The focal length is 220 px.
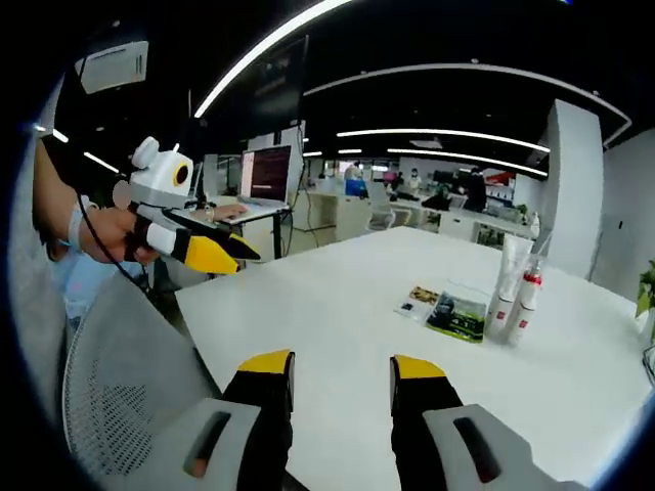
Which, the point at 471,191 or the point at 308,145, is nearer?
the point at 471,191

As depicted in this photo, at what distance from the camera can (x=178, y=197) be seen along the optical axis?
18.9cm

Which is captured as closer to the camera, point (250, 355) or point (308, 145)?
point (250, 355)

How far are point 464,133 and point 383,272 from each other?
4853mm

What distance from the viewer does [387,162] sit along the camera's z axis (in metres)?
5.302

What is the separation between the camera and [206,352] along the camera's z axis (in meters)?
0.259

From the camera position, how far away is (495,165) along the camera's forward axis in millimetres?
4227

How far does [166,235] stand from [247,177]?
2.742ft

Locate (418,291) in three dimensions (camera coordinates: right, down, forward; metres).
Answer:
(0.181, 0.083, 0.486)

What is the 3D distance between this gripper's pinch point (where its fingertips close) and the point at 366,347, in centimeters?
20.1

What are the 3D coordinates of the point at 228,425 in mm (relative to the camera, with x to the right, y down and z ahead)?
(-34, 51, 44)

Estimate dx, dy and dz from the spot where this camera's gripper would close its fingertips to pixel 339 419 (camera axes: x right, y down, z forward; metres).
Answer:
(-0.014, 0.126, 0.062)

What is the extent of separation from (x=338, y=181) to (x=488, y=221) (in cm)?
223.1

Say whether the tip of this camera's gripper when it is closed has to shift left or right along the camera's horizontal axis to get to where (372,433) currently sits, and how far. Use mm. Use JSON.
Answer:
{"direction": "right", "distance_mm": 21}

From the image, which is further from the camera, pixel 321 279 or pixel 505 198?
pixel 505 198

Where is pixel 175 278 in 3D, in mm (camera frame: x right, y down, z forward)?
(-1366, 186, 1391)

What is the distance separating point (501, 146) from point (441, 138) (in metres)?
1.697

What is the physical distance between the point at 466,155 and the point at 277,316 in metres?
6.062

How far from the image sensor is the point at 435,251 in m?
0.790

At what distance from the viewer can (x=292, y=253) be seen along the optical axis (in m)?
2.744

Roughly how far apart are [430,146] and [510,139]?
7.397 feet

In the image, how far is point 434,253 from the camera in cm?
76.8

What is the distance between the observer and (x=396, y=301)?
44.2 centimetres

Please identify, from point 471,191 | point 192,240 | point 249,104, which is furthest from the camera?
point 471,191

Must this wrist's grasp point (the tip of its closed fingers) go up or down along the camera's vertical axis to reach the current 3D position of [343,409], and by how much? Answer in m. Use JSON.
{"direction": "down", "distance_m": 0.121}

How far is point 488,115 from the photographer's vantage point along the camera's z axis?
8.636 feet

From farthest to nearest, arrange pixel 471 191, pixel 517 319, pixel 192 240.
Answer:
1. pixel 471 191
2. pixel 517 319
3. pixel 192 240
